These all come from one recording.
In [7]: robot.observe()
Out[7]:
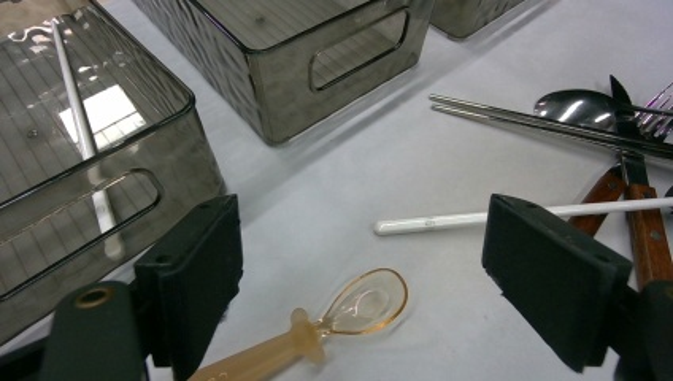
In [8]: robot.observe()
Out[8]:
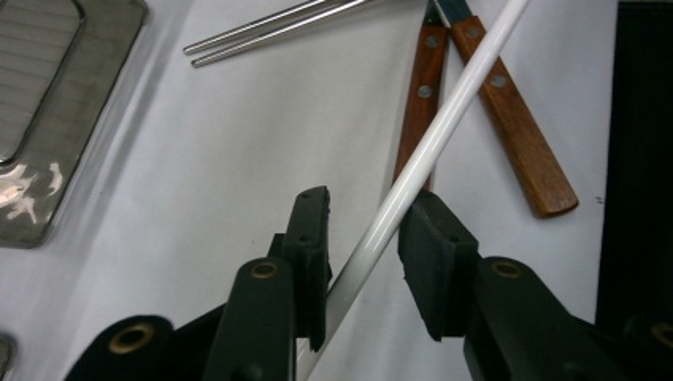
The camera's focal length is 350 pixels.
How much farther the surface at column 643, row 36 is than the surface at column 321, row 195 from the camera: 6.2 cm.
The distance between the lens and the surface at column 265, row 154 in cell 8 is 16.9 cm.
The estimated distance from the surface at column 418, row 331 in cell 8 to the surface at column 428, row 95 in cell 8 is 10.1 cm.
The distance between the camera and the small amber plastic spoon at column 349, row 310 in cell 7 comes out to 18.1 cm.
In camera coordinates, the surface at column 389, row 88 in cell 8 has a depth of 16.9 cm.
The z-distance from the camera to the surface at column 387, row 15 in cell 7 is 21.4 cm.
